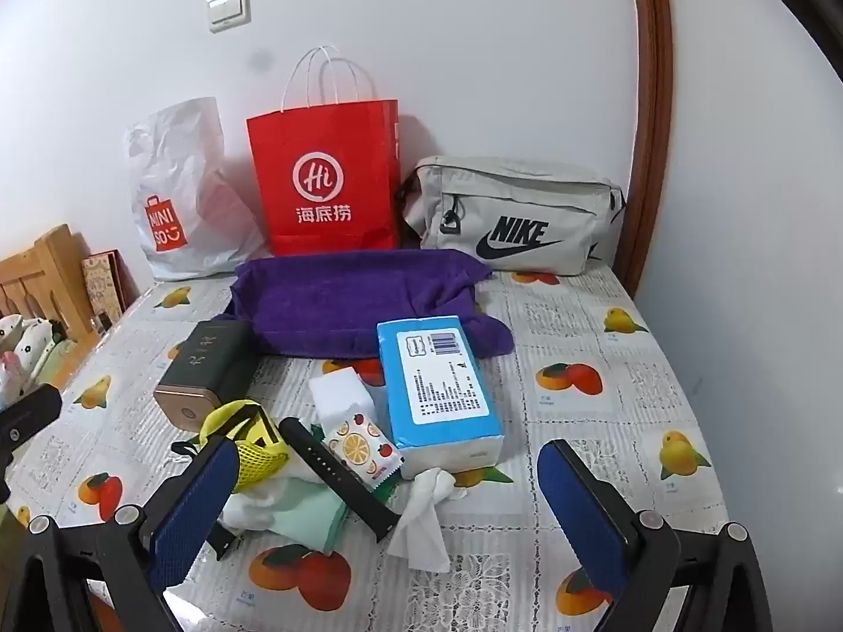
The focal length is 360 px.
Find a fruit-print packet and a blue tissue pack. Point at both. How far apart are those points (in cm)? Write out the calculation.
Fruit-print packet: pixel (356, 442), depth ~ 28.6 cm
Blue tissue pack: pixel (443, 421), depth ~ 28.0 cm
Difference in the image plane ~ 7.3 cm
Depth difference = 28.6 - 28.0 = 0.6 cm
Distance = sqrt(difference in the image plane**2 + depth difference**2) = sqrt(7.3**2 + 0.6**2) = 7.3 cm
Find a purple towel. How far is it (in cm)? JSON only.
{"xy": [314, 305], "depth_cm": 51.4}
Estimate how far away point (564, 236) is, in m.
0.516
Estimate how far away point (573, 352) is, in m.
0.416
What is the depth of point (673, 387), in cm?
35.3
